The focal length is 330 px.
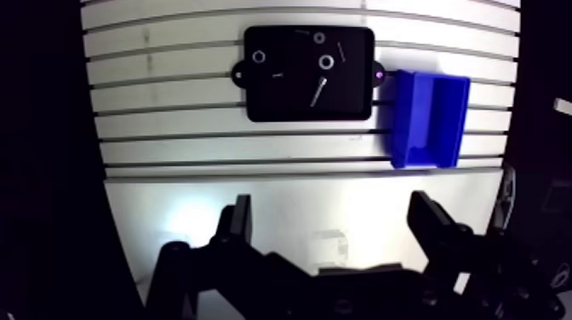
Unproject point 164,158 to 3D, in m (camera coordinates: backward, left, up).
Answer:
(-0.553, 0.191, 0.008)

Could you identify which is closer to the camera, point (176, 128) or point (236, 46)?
point (236, 46)

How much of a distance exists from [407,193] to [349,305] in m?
0.544

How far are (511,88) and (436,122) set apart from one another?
19.0 cm

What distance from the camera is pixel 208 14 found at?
465 mm

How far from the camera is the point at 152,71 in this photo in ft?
1.617

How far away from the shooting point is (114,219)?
59.1cm

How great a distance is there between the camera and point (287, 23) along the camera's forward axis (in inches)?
18.41

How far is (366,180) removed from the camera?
0.562 metres

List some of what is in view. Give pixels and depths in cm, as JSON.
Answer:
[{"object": "black tray", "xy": [281, 97], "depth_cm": 50.9}, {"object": "slotted aluminium table", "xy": [213, 145], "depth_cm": 54.4}, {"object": "blue bin", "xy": [430, 119], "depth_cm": 52.5}, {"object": "silver bolt", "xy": [320, 88], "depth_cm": 49.8}]

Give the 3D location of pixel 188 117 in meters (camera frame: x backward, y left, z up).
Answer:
(-0.526, 0.141, 0.075)

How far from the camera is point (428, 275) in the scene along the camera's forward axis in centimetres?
9.5

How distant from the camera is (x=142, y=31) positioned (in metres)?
0.466

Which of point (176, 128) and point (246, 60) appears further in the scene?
point (176, 128)

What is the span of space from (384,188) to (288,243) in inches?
8.23

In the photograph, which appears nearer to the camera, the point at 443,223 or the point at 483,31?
the point at 443,223

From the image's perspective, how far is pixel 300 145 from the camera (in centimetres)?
54.6

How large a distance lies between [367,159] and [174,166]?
340 millimetres
